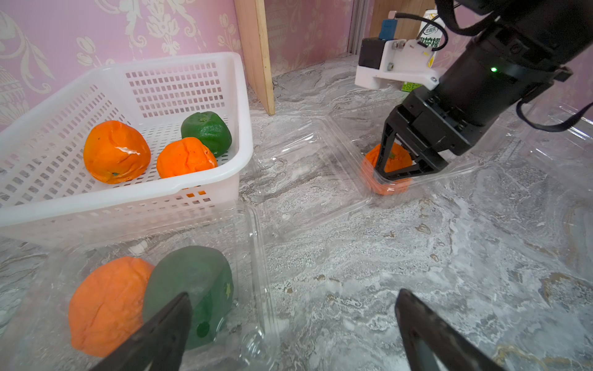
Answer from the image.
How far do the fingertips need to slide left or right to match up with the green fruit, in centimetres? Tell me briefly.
Estimate: 7.6 centimeters to the left.
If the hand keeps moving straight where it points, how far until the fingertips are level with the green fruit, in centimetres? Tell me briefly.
Looks like 4.5 centimeters.
